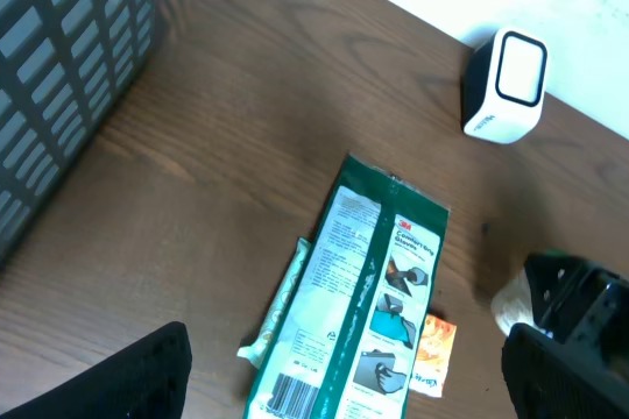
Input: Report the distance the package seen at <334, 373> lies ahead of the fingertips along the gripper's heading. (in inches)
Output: Around 6.3 in.
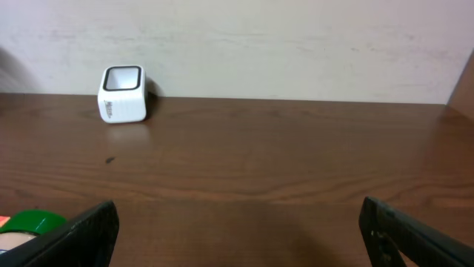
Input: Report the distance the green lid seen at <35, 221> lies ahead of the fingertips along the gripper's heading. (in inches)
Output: Around 3.3 in.
